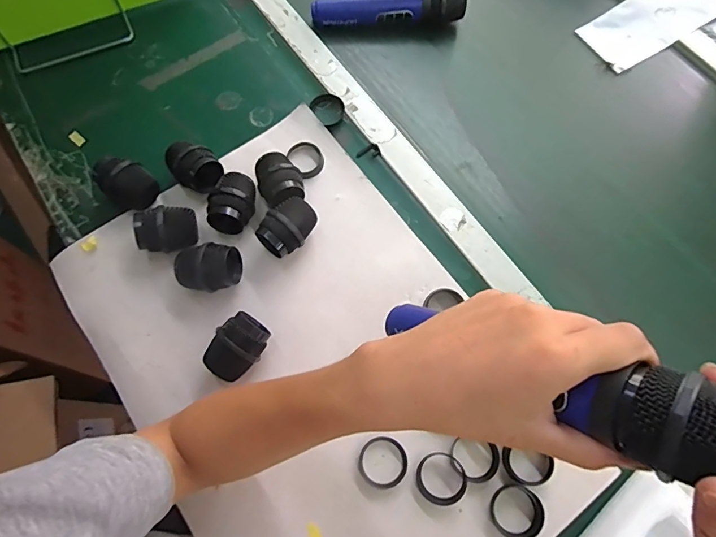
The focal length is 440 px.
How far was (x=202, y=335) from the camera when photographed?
1.473 ft

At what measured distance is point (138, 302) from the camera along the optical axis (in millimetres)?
456

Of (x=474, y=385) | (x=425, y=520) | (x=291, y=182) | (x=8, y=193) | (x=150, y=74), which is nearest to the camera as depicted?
(x=474, y=385)

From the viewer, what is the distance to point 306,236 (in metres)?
0.467

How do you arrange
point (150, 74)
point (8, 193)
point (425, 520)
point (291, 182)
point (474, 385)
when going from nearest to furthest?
point (474, 385), point (425, 520), point (291, 182), point (150, 74), point (8, 193)

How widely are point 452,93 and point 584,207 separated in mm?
220

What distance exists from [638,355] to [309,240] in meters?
0.339

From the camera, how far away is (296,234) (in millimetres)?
446

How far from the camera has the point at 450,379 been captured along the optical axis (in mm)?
217

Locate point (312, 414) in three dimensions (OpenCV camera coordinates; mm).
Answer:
(-27, 85, 258)

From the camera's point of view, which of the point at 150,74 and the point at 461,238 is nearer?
the point at 461,238

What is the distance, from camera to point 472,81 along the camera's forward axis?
0.586 m

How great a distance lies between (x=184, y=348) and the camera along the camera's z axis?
0.445 meters

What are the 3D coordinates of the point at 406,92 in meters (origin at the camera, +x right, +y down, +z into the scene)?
(0.062, -0.228, 0.570)

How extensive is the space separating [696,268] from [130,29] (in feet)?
2.522

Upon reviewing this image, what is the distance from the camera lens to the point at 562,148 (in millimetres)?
562

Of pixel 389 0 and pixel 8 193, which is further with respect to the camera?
pixel 8 193

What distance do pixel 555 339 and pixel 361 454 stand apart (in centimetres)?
27.0

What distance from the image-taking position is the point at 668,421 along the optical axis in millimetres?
180

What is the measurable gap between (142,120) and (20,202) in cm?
76.0

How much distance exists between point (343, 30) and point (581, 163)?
35.9cm

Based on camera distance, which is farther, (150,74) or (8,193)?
(8,193)

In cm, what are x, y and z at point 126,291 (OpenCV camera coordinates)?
(-24.5, 2.5, 46.1)
